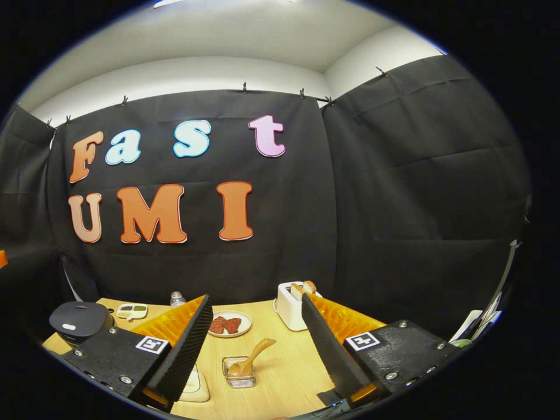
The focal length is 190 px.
What is the distance between the camera and the point at <166, 318>?
A) 788 millimetres
B) 372 millimetres
C) 83 millimetres
D) 175 millimetres
C
What is the distance between the camera and the point at <147, 265>?
A) 724 millimetres
B) 1087 millimetres
A
What is the distance between the camera and the point at <384, 129>?
A) 746 millimetres
B) 2287 millimetres
C) 1306 millimetres
D) 4003 millimetres
A
